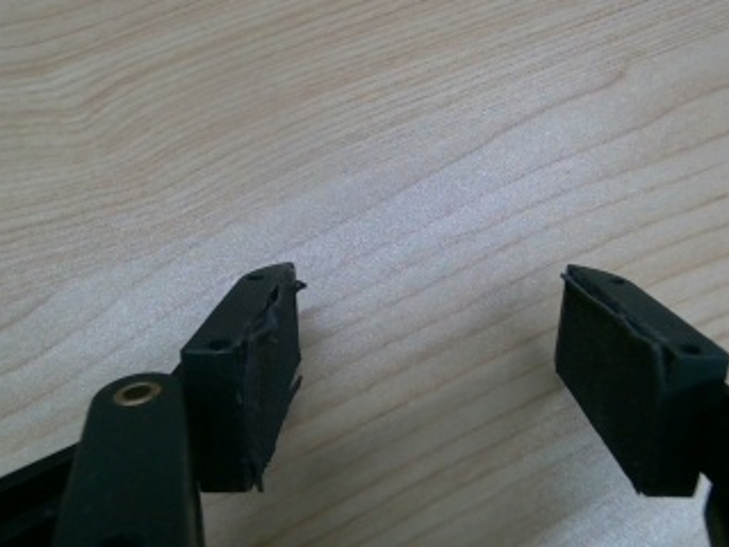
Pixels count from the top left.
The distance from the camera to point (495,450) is 0.102 m.
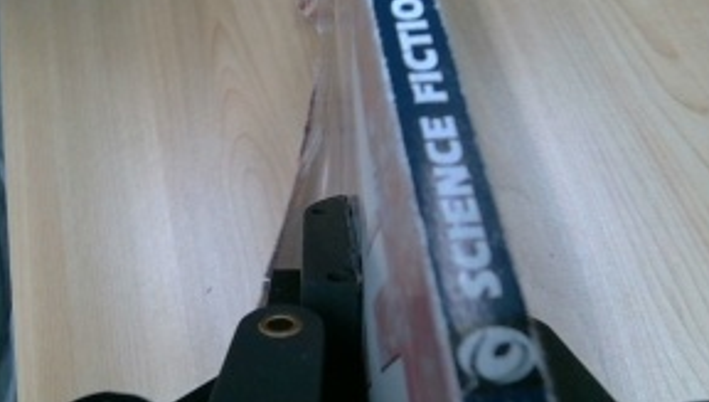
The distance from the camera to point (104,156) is 0.293 m.
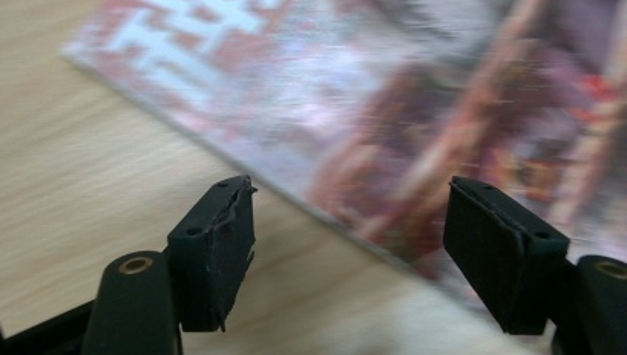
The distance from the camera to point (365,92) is 0.124 m.
